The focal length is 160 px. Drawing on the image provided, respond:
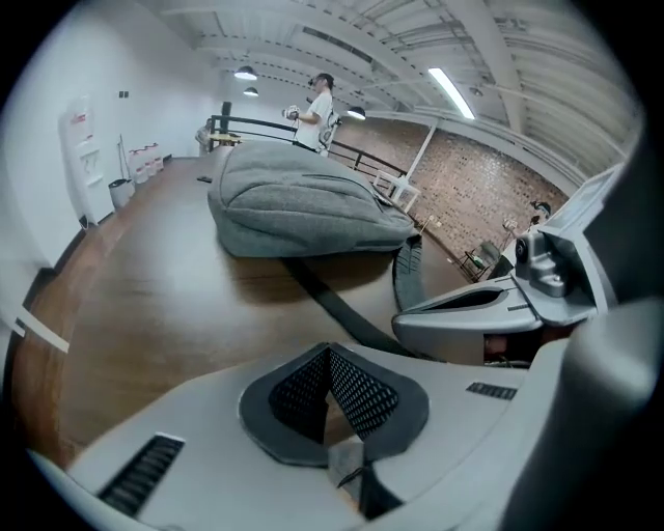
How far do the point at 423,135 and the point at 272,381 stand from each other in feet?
14.504

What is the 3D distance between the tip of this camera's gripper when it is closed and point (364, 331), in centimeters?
6.4

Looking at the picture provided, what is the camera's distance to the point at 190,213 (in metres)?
0.198

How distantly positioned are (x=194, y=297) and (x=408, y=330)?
0.660ft

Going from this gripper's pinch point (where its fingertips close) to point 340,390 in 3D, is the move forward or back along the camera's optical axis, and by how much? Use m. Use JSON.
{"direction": "back", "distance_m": 0.025}

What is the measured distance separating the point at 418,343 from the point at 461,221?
11.995ft

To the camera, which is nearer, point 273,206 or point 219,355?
point 219,355

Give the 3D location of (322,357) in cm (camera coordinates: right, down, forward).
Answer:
(-0.5, 6.3, 9.4)

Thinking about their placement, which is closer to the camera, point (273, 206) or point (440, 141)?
point (273, 206)

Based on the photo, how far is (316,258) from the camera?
22.5 cm

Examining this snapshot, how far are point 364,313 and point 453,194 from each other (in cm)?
377.1

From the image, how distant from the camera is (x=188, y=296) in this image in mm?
123

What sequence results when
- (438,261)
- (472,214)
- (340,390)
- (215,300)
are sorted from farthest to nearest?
1. (472,214)
2. (438,261)
3. (215,300)
4. (340,390)

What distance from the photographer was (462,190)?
7.985 ft

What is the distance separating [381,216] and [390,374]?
0.245 meters

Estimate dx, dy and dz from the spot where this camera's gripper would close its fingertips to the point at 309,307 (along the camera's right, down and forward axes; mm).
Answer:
(-29, -5, 54)

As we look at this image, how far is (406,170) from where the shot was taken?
3114 mm

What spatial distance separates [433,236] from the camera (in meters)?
3.065

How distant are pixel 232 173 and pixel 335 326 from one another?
0.708ft

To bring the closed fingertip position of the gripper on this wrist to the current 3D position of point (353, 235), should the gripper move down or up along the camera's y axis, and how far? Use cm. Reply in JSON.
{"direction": "up", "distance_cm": 9.1}

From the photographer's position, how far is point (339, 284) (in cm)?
20.3

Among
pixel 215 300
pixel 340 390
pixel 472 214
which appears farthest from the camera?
pixel 472 214

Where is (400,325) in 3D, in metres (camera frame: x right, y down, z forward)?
(0.063, 0.055, 0.126)

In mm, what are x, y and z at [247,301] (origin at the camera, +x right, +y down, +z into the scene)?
(-81, 39, 144)

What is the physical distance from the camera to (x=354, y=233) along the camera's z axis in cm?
22.2

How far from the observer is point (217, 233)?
190 mm

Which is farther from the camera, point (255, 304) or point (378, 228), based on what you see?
point (378, 228)
